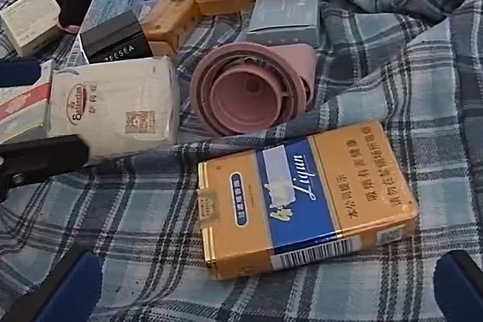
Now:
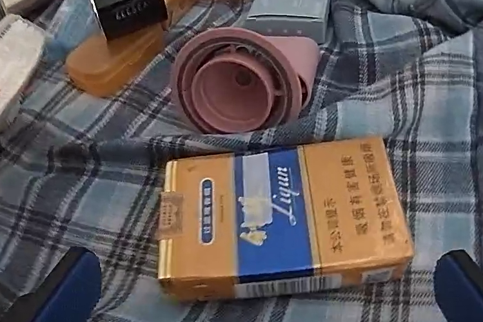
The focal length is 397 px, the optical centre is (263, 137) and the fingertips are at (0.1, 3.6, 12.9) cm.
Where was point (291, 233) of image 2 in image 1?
[313, 207]
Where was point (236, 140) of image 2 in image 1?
[254, 138]
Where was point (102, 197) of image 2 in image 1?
[141, 205]
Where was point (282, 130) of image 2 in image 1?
[292, 125]
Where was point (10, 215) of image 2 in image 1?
[56, 234]
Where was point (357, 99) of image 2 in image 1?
[353, 91]
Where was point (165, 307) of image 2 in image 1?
[213, 286]
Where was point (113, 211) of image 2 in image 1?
[152, 216]
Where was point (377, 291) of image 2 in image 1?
[393, 250]
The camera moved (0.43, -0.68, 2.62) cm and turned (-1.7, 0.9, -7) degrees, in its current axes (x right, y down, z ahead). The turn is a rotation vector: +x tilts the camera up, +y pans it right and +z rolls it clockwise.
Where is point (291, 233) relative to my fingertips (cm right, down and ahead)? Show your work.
Match in image 1: (313, 207)
Lens distortion: small
Without the rotation = (313, 207) rotated by (1.7, -0.9, 7) degrees = (298, 200)
Shift in y = 200 - 233 = -33 px
Pixels from centre = 200 - 137 = 63 px
Depth = (focal length * move down - pixels from centre * move ahead) / shift = (397 * (-0.68) - 63 * 2.62) / (-33) = (-269.96 - 165.06) / (-33) = -435.02 / (-33) = 13.2 cm
Right of the camera = (x - centre x) * depth / focal length = (291 - 263) * 13.2 / 397 = 0.9 cm
Down from the camera = (y - centre y) * depth / focal length = (233 - 137) * 13.2 / 397 = 3.2 cm
From the fingertips = (right, down, depth) - fingertips = (0.9, 3.2, 13.2) - (0.1, 3.6, 12.9) = (0.8, -0.4, 0.3) cm
If I closed now, would that point be between the fingertips? yes
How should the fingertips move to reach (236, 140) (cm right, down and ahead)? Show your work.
Match in image 1: (254, 138)
Lens distortion: small
Without the rotation = (254, 138) rotated by (1.7, -0.9, 7) degrees = (248, 125)
Shift in y = 125 - 140 = -15 px
Pixels from centre = 125 - 137 = -12 px
Depth = (focal length * move down - pixels from centre * move ahead) / shift = (397 * (-0.68) - (-12) * 2.62) / (-15) = (-269.96 - (-31.44)) / (-15) = -238.52 / (-15) = 15.9 cm
Right of the camera = (x - centre x) * depth / focal length = (236 - 263) * 15.9 / 397 = -1.1 cm
Down from the camera = (y - centre y) * depth / focal length = (140 - 137) * 15.9 / 397 = 0.1 cm
From the fingertips = (right, down, depth) - fingertips = (-1.1, 0.1, 15.9) - (0.1, 3.6, 12.9) = (-1.2, -3.5, 3.0) cm
If I closed now, would that point be between the fingertips? no
